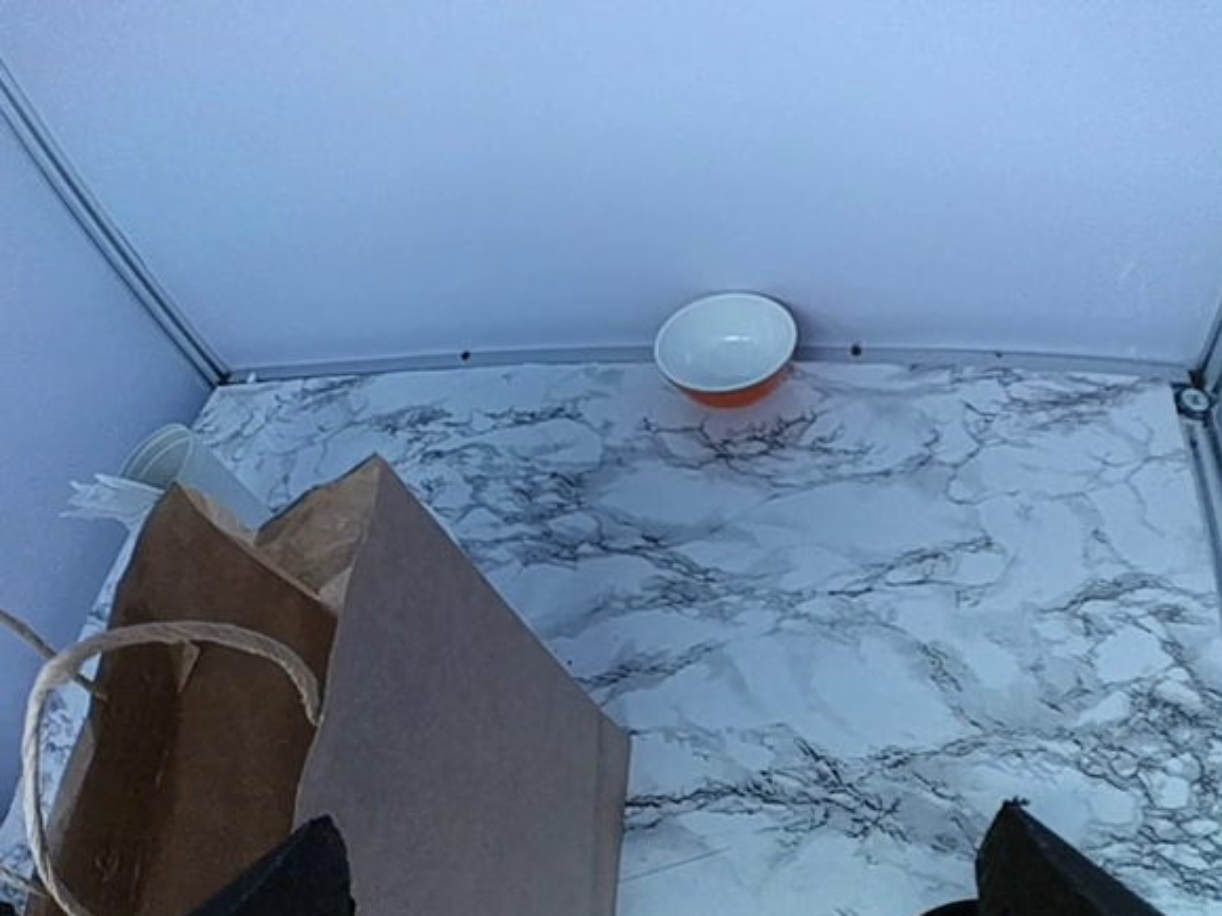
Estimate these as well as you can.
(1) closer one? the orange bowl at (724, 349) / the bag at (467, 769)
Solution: bag
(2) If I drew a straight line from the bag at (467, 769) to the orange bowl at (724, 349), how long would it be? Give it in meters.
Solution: 0.462
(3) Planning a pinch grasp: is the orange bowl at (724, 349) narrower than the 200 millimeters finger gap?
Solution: yes
